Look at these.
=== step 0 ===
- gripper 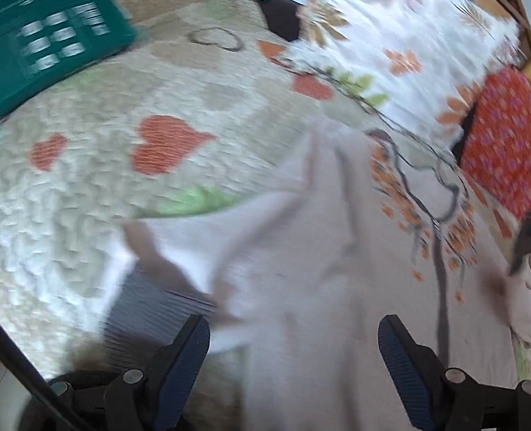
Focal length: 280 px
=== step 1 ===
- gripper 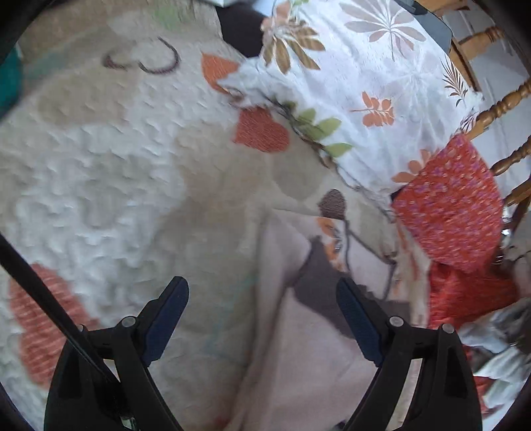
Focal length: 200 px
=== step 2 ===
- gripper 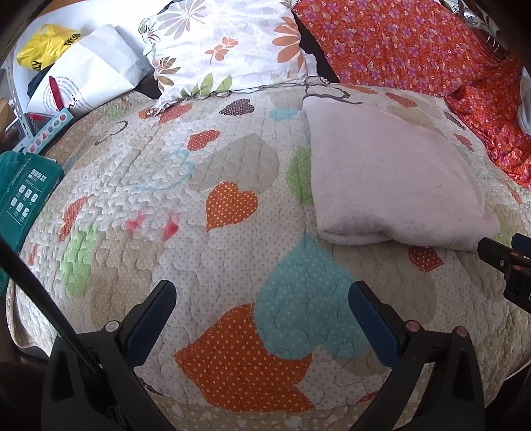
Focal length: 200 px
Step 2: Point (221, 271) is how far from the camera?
Roughly 6.1 inches.
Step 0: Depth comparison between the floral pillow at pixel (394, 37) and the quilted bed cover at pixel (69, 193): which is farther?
The floral pillow is further.
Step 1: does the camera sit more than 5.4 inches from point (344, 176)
yes
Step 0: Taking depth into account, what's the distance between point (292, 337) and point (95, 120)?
I get 11.1 inches.
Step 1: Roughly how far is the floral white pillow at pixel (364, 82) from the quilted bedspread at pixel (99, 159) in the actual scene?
About 14.2 inches, straight-line.
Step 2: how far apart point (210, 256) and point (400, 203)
Straight line: 6.1 inches.
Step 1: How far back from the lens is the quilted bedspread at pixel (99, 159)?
It's about 4.8 inches away.
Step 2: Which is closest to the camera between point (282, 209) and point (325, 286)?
Going with point (325, 286).
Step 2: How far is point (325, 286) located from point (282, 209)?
My estimate is 3.2 inches.
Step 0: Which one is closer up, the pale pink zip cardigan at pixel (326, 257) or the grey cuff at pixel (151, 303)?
the grey cuff
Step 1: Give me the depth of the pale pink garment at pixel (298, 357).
Depth: 6.1 inches.
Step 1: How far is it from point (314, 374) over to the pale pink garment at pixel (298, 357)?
Around 1.2 inches, point to point.
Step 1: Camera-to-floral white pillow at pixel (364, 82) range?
Its depth is about 9.4 inches.
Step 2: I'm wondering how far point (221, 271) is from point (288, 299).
My estimate is 2.2 inches.
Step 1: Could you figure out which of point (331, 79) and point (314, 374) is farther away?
It would be point (331, 79).
